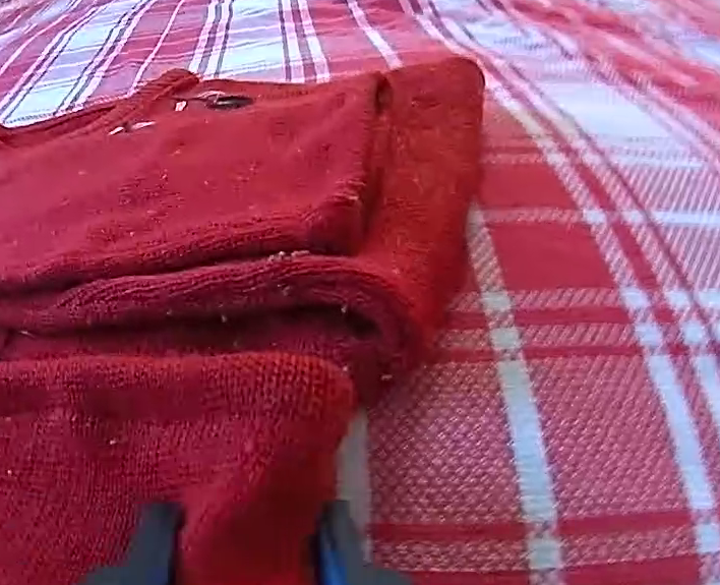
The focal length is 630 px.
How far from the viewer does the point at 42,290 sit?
17.1 cm

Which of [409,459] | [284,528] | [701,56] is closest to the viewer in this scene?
[284,528]

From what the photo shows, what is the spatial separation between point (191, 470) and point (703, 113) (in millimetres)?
279

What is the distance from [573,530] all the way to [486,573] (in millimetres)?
22

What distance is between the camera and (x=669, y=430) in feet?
0.455

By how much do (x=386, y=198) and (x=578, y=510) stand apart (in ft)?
0.318

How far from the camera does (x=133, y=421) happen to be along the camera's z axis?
0.434 feet

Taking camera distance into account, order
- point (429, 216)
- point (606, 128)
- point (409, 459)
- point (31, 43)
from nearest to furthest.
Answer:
point (409, 459), point (429, 216), point (606, 128), point (31, 43)

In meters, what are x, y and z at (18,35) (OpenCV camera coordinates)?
(-0.390, -0.324, 0.626)

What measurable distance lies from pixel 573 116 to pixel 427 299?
0.499ft

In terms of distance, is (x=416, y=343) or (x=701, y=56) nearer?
(x=416, y=343)

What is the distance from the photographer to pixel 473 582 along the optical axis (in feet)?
0.389

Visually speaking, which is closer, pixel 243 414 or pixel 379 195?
pixel 243 414

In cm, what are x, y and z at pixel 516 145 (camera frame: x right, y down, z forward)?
(6.2, -5.7, 23.6)

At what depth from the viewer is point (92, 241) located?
0.583ft

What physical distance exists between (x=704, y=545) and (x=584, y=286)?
8.0 cm

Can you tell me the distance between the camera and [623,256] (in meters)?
0.182

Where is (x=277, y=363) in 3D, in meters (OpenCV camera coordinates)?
(-0.017, 0.015, 0.127)

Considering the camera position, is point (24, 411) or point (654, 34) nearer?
point (24, 411)

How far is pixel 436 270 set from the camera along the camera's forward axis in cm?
16.6

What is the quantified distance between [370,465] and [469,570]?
3.4 centimetres

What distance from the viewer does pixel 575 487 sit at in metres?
0.131

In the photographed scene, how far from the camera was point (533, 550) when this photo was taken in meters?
0.122
